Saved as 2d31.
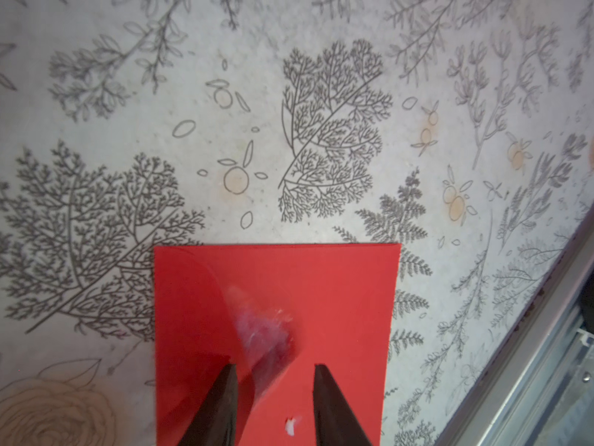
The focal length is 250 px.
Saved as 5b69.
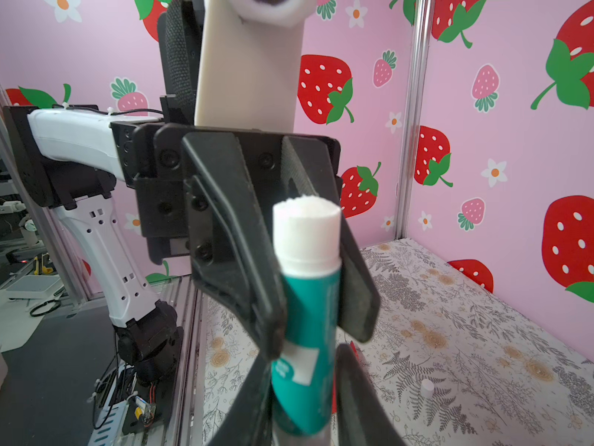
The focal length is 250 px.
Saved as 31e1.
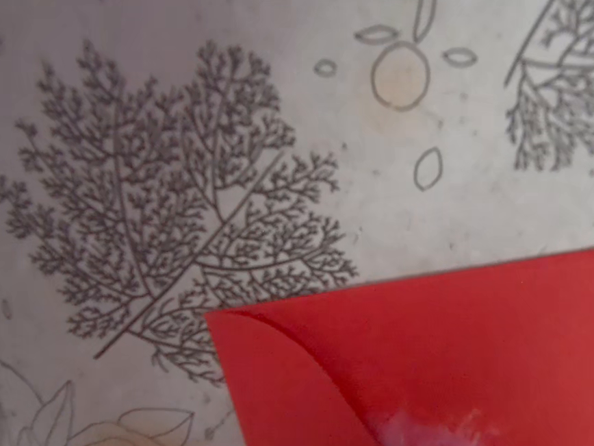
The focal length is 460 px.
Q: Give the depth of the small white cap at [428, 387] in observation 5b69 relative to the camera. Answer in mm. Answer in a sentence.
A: The image puts the small white cap at [428, 387] in observation 5b69 at a depth of 436 millimeters.
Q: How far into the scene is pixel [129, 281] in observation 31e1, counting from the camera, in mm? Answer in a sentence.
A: Pixel [129, 281] in observation 31e1 lies at roughly 87 millimeters from the camera.
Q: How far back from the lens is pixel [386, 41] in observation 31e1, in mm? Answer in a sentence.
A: Seen from the camera, pixel [386, 41] in observation 31e1 lies at a depth of 67 millimeters.
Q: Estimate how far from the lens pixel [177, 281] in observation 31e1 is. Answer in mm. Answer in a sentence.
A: The distance between the camera and pixel [177, 281] in observation 31e1 comes out to 85 millimeters.
